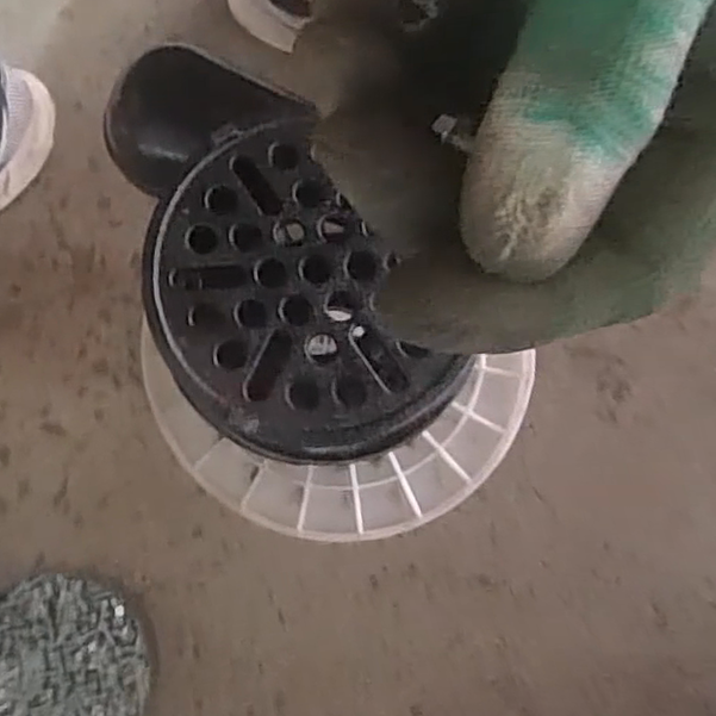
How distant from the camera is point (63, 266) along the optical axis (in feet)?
1.988

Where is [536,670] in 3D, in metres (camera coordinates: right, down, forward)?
(0.120, 0.216, 0.596)

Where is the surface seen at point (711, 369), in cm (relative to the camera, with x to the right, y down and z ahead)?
(26.4, 0.6, 64.3)

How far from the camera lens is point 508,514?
0.618 meters

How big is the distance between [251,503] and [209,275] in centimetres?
13.0

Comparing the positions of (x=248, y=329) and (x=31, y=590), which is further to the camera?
(x=31, y=590)

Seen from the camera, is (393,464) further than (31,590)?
No

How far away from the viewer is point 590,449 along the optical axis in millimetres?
632

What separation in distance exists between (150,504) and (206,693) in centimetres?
13.7

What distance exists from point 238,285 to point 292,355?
3.5 centimetres

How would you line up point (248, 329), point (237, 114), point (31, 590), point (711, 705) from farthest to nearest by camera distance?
point (711, 705) > point (31, 590) > point (237, 114) > point (248, 329)

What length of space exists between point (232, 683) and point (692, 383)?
0.409 meters

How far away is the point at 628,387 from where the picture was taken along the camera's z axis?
0.636 meters

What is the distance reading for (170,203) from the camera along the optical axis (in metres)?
0.305

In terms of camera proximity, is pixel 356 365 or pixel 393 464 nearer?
pixel 356 365

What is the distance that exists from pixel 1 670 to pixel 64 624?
2.11 inches

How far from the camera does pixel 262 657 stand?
1.924 feet

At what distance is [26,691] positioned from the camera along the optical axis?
21.97 inches

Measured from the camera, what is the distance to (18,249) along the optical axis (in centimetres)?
60.5

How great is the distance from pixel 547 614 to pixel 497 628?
0.124ft

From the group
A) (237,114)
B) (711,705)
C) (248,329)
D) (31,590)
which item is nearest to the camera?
(248,329)

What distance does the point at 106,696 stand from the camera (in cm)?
56.0

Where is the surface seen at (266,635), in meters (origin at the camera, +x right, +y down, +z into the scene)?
(-0.070, 0.199, 0.587)
